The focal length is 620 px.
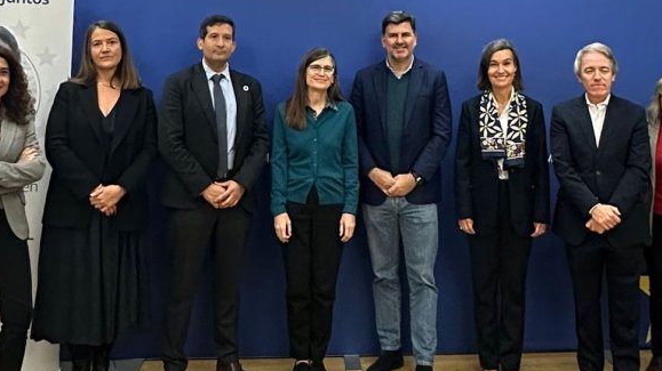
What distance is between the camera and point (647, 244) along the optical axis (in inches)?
107

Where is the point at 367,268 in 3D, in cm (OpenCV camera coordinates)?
(21, 47, 344)

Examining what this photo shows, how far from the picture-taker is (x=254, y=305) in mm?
3439

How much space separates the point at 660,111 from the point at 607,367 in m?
1.37

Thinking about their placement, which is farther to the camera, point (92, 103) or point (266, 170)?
point (266, 170)

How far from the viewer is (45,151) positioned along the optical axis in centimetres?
278

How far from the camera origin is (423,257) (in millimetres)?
2976

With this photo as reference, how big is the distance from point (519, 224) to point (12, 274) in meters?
2.12

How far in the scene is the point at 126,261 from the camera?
2795 millimetres

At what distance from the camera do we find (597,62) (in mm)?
2749

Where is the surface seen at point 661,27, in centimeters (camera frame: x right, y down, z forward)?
(194, -93, 349)

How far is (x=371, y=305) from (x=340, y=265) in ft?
1.03

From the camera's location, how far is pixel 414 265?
9.83ft

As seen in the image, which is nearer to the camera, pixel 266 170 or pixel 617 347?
pixel 617 347

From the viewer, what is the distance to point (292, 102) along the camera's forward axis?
3007 millimetres

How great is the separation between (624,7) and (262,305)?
269 cm

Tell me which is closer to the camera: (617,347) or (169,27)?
(617,347)

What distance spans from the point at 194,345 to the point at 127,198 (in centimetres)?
106

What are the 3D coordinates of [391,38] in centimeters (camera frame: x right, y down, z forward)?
(30, -72, 298)

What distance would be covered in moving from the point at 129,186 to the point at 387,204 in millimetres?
1178

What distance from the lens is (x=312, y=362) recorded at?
304 centimetres
